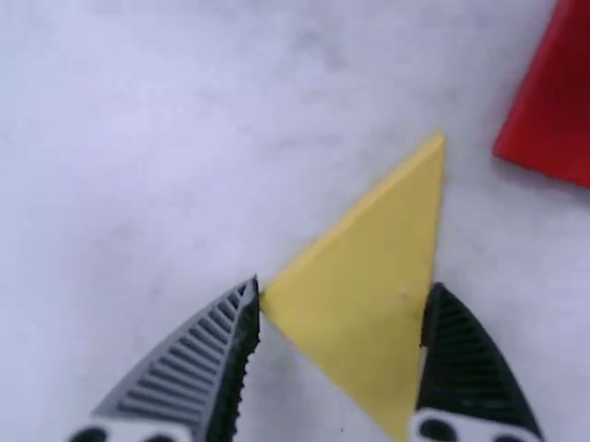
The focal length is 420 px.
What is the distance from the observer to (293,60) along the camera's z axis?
0.10 m

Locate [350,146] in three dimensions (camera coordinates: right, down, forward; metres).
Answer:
(0.015, -0.020, 0.109)

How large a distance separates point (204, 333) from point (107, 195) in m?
0.06

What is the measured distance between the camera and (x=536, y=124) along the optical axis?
9.5 centimetres

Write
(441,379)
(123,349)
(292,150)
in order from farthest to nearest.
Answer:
(123,349)
(292,150)
(441,379)

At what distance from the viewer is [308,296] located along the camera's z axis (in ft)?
0.39

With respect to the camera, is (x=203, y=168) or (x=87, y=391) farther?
(x=87, y=391)

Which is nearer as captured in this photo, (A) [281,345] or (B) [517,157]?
(B) [517,157]

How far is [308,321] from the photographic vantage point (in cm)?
12.0

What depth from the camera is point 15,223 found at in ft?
0.43

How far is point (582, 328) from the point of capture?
11.3cm

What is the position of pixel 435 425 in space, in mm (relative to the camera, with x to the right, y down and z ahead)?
(25, 37, 75)

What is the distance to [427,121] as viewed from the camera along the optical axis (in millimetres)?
105

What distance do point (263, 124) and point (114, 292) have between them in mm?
71

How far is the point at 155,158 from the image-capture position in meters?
0.12

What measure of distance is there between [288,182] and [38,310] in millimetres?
95

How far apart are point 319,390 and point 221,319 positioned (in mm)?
48

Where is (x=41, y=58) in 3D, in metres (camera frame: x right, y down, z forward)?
(-0.070, -0.045, 0.115)

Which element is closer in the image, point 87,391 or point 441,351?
point 441,351

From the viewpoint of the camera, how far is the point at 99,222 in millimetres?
126

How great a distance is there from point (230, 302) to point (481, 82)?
0.271 feet

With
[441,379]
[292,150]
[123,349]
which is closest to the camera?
[441,379]
